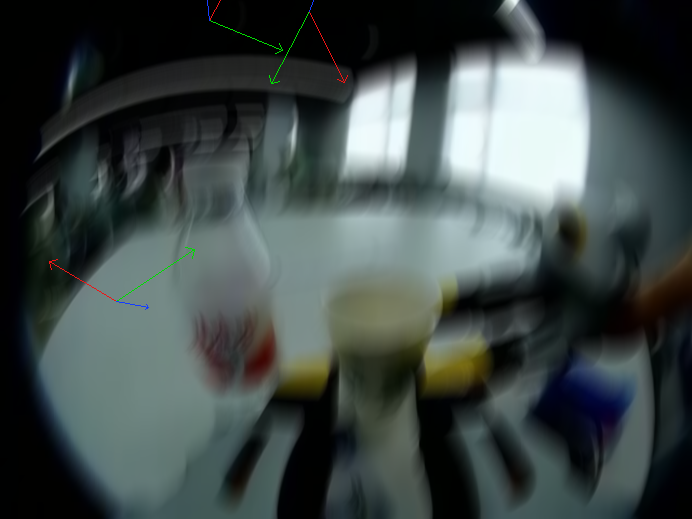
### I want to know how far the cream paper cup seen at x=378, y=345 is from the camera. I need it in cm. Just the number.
10.4

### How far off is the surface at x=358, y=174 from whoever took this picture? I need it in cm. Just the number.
385.6

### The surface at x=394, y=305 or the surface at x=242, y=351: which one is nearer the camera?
surface at x=242, y=351

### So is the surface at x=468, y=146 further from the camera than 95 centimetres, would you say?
yes

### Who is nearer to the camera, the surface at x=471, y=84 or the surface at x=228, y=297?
surface at x=228, y=297

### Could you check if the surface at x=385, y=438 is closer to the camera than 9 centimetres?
no

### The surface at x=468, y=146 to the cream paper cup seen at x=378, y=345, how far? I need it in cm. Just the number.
278.6

